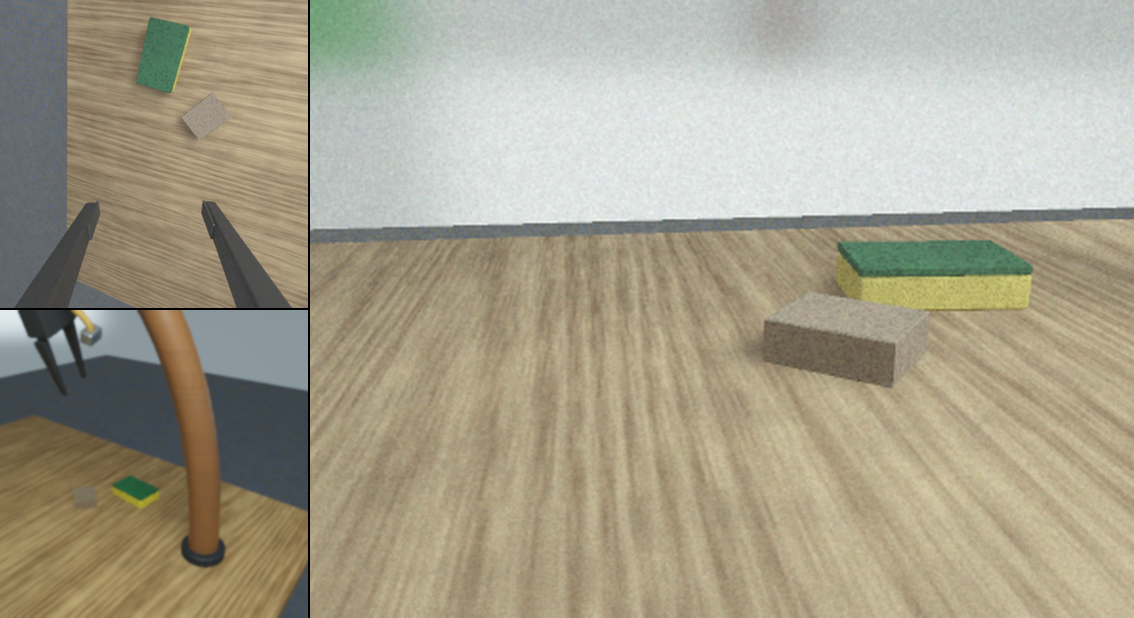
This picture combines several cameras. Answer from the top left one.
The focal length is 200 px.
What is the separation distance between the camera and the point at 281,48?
0.31 metres

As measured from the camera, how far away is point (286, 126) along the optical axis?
0.35 metres

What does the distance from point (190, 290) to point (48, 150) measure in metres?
1.54

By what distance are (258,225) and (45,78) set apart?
159.6 cm

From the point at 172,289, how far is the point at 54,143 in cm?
144.2

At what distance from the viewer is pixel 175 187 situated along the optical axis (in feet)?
1.47

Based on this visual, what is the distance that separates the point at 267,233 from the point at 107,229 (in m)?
0.39

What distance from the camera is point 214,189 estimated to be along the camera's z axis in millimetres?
422

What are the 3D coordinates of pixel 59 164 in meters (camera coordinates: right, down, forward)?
(-0.799, 0.091, 1.686)

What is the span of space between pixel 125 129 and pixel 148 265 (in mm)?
374

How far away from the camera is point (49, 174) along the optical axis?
69.09 inches

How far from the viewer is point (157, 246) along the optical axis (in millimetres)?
518

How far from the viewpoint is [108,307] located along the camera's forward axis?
215.5 centimetres

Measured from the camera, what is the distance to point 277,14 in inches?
11.91

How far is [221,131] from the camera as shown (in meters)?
0.38

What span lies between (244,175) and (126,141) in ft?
0.82

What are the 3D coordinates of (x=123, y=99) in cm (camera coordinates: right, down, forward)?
(-6.2, -11.2, 41.3)

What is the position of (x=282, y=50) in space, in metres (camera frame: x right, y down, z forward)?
(0.198, -0.159, 0.315)
